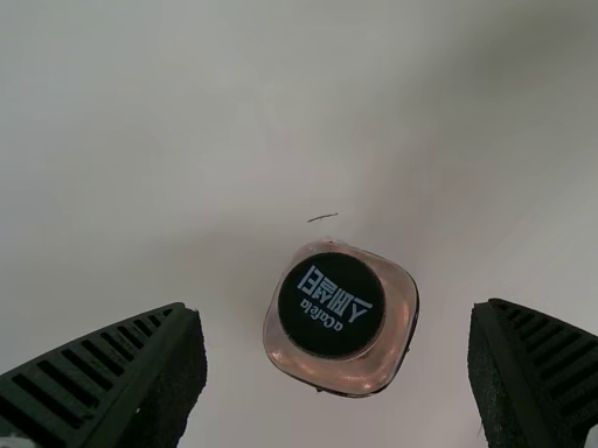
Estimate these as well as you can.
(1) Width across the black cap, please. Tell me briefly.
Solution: That'd be about 3.9 centimeters.
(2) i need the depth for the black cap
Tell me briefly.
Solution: Looks like 16.6 centimeters.
